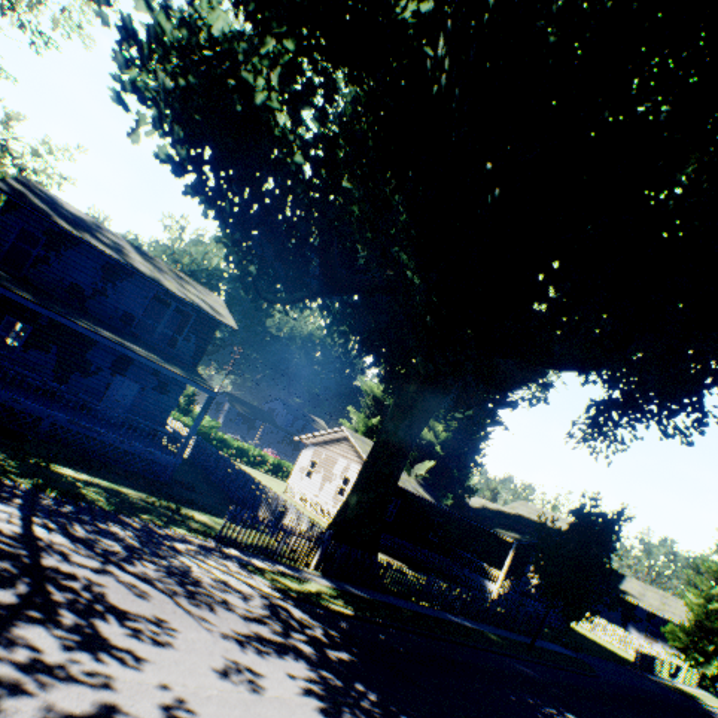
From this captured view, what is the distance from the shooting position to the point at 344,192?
14.5m

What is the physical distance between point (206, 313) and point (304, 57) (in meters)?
13.1

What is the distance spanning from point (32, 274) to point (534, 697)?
84.5 feet

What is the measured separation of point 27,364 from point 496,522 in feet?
102

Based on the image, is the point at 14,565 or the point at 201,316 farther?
the point at 201,316

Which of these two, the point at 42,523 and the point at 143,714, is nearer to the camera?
the point at 143,714

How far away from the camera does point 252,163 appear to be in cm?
1434

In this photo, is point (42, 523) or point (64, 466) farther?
point (64, 466)

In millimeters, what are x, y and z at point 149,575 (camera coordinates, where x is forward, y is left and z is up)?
(10032, 4508, -4711)

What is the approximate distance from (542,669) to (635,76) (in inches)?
833

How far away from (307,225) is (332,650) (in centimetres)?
1191

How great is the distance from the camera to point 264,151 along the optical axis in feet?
46.2

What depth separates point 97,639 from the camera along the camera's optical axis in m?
6.91

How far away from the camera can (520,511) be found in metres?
55.2

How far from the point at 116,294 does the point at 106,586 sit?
18.1 metres

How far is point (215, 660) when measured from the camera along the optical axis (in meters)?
7.75

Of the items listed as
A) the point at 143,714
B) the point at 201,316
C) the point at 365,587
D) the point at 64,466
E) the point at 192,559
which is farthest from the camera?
the point at 201,316

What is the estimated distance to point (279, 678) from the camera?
26.5 ft

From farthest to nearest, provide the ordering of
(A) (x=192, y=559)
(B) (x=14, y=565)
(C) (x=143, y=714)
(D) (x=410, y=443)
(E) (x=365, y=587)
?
(D) (x=410, y=443)
(E) (x=365, y=587)
(A) (x=192, y=559)
(B) (x=14, y=565)
(C) (x=143, y=714)

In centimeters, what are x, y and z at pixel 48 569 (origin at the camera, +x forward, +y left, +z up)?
(838, 554, -380)

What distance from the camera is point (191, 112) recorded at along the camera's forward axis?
1273 cm

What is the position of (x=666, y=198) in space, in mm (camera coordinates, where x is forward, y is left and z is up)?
(19717, -12558, 6418)

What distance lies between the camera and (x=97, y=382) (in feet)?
76.9
